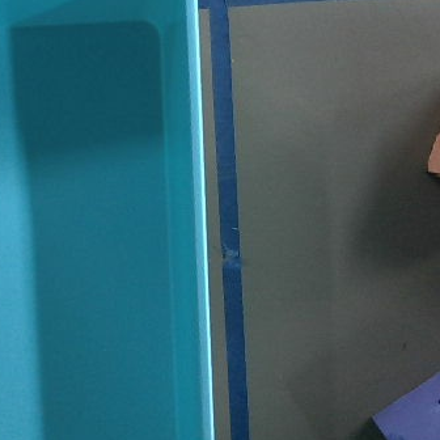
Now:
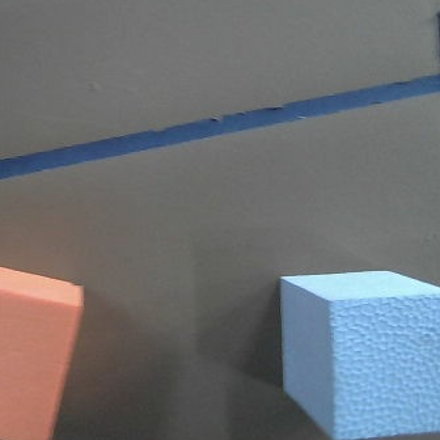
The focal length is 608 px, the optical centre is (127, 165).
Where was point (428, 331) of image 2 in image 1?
out of view
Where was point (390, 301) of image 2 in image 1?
out of view
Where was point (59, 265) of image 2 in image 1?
out of view
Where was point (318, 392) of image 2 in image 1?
out of view
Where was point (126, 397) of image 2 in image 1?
out of view
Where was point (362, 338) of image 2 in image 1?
out of view
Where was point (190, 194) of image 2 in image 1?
out of view
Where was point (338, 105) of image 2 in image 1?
out of view
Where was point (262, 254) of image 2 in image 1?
out of view
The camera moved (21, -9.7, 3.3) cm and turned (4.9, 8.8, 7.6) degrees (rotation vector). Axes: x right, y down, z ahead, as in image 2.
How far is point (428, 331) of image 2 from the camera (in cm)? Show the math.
In image 1: out of view, so can't triangulate
Estimated depth ≈ 27.3 cm
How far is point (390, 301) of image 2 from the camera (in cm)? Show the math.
In image 1: out of view, so can't triangulate
Estimated depth ≈ 27.2 cm
